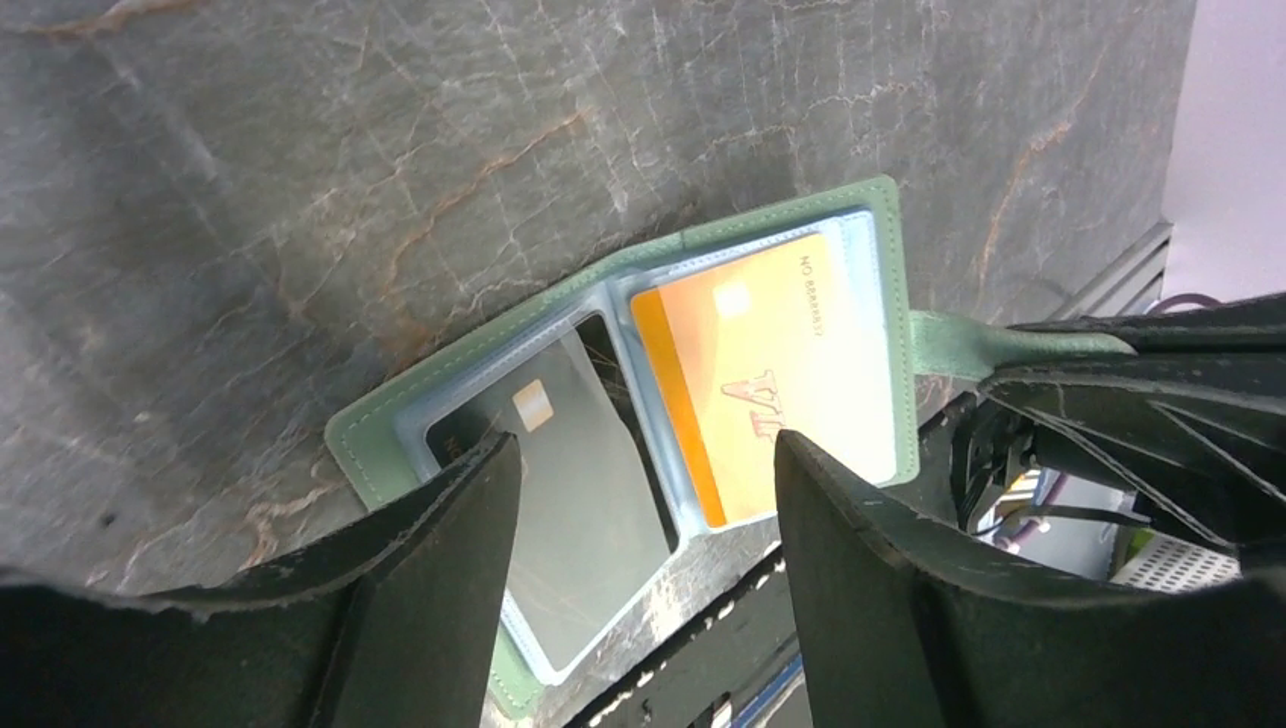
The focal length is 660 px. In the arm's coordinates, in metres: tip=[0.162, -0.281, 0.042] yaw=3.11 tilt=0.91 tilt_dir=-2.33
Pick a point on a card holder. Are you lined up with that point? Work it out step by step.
Card holder: at (484, 375)
Going straight down, the gripper lands at: (579, 420)
Offset right in the image ≈ -0.025 m
Offset up in the image ≈ 0.016 m
Image right, in the arm's axes = (cos(yaw), sin(yaw)) = (cos(3.11), sin(3.11)) = (-1.000, 0.032)
Image up, in the arm's axes = (-sin(yaw), cos(yaw)) = (-0.032, -1.000)
Move = offset right · image right + offset up · image up = -0.025 · (-1.000, 0.032) + 0.016 · (-0.032, -1.000) = (0.024, -0.017) m
Goal = tip + move = (0.162, -0.281) + (0.024, -0.017) = (0.186, -0.298) m
Length of the move = √(0.024² + (-0.017)²) = 0.029 m
Lined up (within 0.02 m)? 0.029 ≥ 0.02, so no
